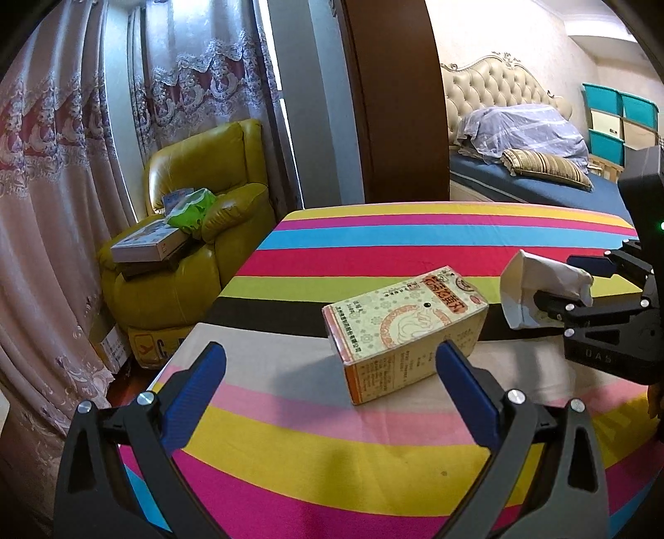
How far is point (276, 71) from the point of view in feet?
3.89

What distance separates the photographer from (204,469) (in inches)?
4.72

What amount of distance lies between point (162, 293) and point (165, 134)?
4.327 ft

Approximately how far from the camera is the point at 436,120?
600 mm

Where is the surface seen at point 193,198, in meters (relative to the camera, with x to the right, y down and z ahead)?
(-0.686, -0.369, 1.106)

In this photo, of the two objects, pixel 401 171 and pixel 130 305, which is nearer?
pixel 401 171

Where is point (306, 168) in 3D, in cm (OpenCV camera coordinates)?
(-14.5, -61.4, 141.6)

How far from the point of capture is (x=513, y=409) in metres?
0.06

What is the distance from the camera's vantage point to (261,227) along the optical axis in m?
1.07

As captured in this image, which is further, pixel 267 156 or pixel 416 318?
pixel 267 156

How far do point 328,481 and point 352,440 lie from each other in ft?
0.11

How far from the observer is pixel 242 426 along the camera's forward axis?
151 millimetres

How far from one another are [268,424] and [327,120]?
1.43m

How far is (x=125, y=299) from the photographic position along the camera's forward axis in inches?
34.18

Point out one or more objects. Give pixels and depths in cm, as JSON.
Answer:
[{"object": "brown pillar", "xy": [394, 104], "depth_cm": 57.6}, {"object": "striped table", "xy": [332, 448], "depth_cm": 13.2}, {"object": "bed", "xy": [540, 183], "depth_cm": 90.9}, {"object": "yellow leather armchair", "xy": [195, 232], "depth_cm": 96.9}, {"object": "cup", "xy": [533, 287], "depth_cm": 15.1}]

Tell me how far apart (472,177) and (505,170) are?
10.54 inches

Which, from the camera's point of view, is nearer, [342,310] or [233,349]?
[342,310]

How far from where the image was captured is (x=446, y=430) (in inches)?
4.95
